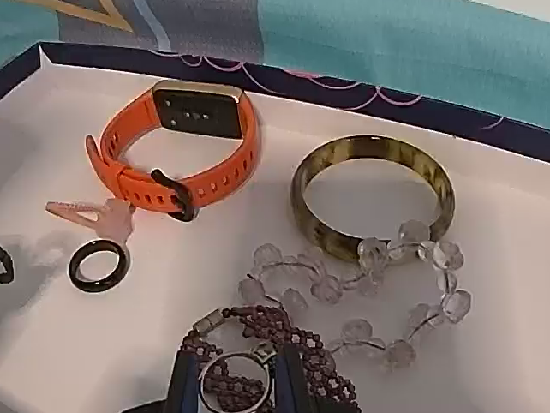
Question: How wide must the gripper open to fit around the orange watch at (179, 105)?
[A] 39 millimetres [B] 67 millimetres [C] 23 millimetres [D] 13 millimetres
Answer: [B] 67 millimetres

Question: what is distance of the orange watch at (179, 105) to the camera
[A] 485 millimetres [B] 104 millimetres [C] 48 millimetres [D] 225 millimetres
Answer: [D] 225 millimetres

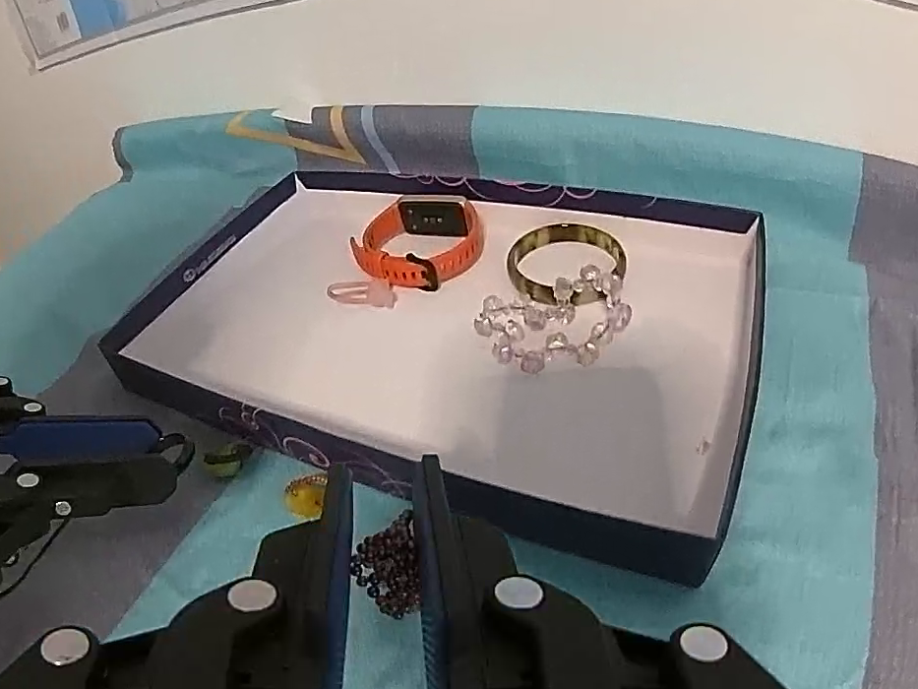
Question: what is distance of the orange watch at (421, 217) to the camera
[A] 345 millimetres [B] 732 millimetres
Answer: [A] 345 millimetres

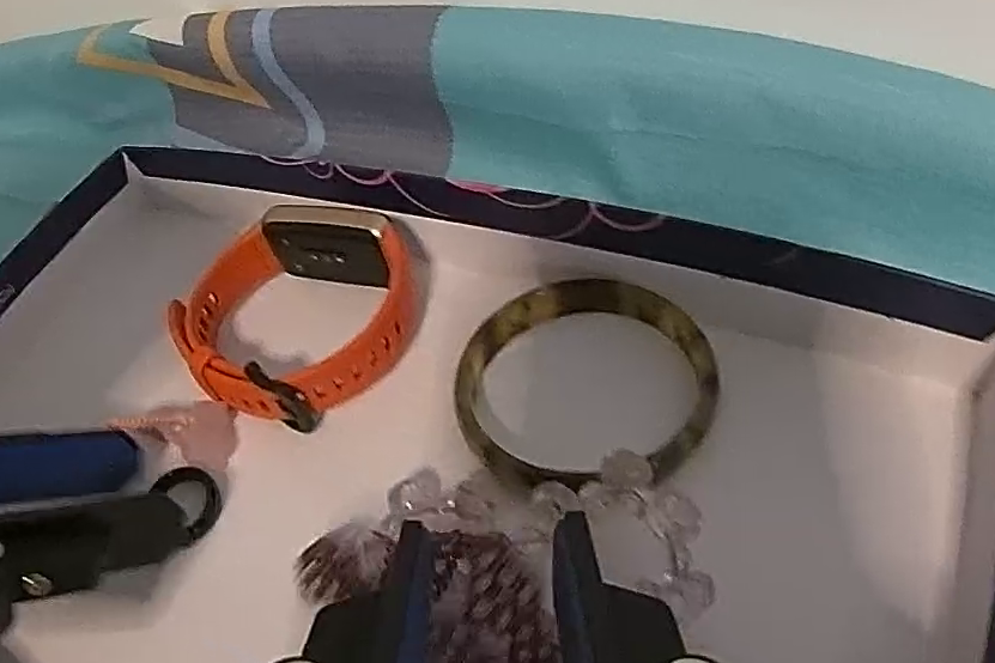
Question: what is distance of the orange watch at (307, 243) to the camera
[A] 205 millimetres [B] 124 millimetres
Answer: [A] 205 millimetres

